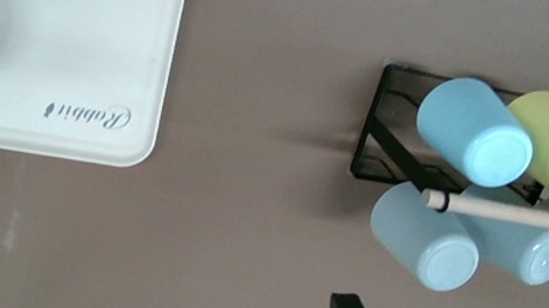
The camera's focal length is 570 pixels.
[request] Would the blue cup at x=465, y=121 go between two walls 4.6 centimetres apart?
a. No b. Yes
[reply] a
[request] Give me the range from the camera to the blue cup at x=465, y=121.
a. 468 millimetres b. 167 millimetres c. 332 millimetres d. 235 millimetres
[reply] a
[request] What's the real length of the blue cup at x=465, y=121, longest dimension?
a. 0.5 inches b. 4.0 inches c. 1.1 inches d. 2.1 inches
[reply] b
